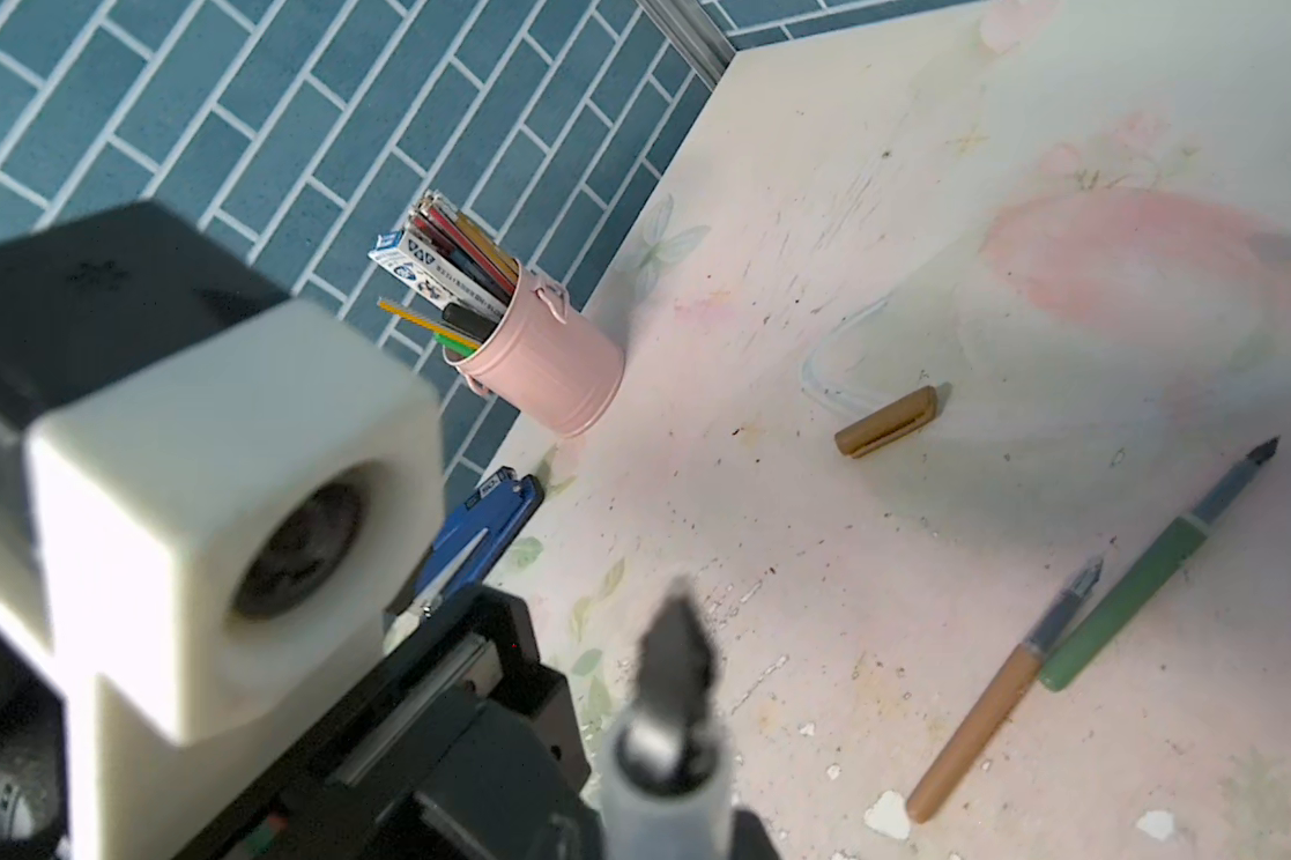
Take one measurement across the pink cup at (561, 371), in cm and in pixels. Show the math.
Real size ~ 11.0 cm
Edge pixels: (499, 323), (607, 407)
Size in pixels = sqrt((607 - 499)**2 + (407 - 323)**2) = 137 px
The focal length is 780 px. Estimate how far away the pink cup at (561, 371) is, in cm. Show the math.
Distance = focal length * real size / size in pixels = 780 * 11.0 / 137 = 62.6 cm
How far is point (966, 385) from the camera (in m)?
0.407
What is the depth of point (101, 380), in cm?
7.4
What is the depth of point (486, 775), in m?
0.108
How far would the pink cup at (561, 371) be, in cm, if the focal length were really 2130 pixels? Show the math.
Distance = focal length * real size / size in pixels = 2130 * 11.0 / 137 = 171.0 cm
